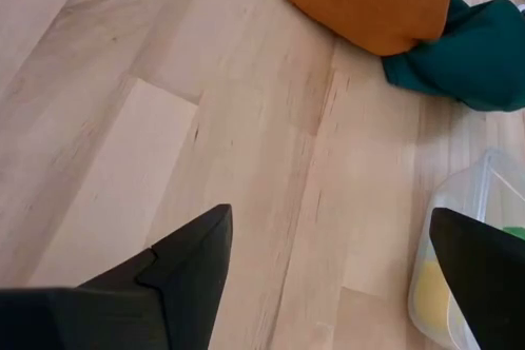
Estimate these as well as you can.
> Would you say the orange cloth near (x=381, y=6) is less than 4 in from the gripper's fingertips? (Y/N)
N.
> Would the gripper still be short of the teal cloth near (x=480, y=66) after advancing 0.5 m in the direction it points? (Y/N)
N.
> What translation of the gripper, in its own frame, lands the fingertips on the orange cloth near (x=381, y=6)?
2.3 in right, then 3.1 in up, then 8.8 in forward.
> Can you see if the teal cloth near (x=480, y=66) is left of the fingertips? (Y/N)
N.
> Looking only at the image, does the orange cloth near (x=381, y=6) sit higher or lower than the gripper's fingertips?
Higher.
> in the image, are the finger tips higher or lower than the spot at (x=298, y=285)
Higher.
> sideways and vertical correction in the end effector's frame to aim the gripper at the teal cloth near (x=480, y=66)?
6.5 in right, then 1.1 in up.
